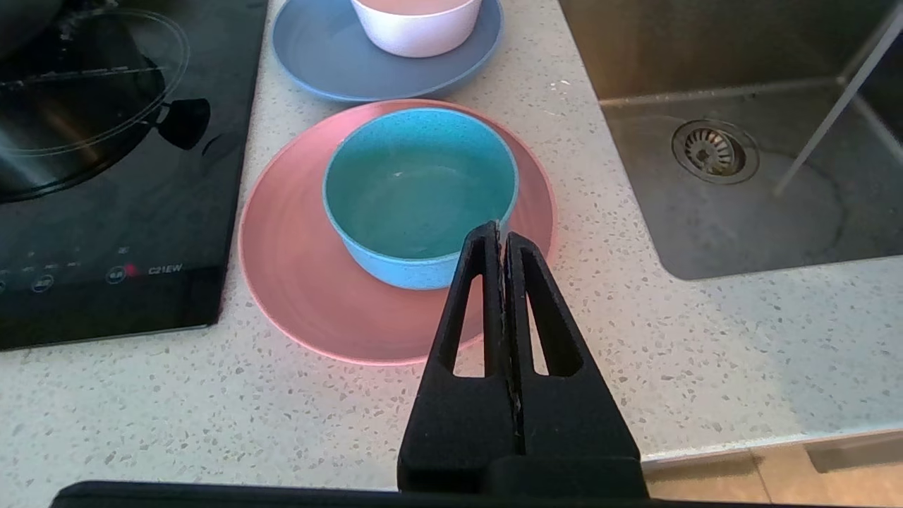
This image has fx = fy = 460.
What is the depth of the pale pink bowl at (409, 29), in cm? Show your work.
Real size ≈ 9.0 cm
Edge pixels: (364, 29), (473, 29)
Size in the image = 473 - 364 = 109 px
Distance from the camera = focal length * real size / size in the image = 460 * 9.0 / 109 = 38.0 cm
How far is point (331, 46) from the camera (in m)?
0.388
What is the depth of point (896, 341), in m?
0.266
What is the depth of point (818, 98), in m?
0.666
